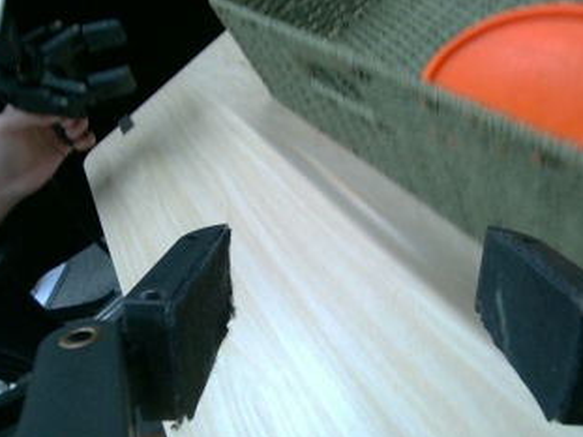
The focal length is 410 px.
As seen in the photo, which lies farther from the camera: the surface at [36, 51] or the surface at [529, 331]? The surface at [36, 51].
For this image, determine the depth of the surface at [409, 89]. I need it in cm. About 18.8cm.
I'm trying to figure out if the surface at [319, 186] or the surface at [306, 325] is closer to the camera. Which? The surface at [306, 325].
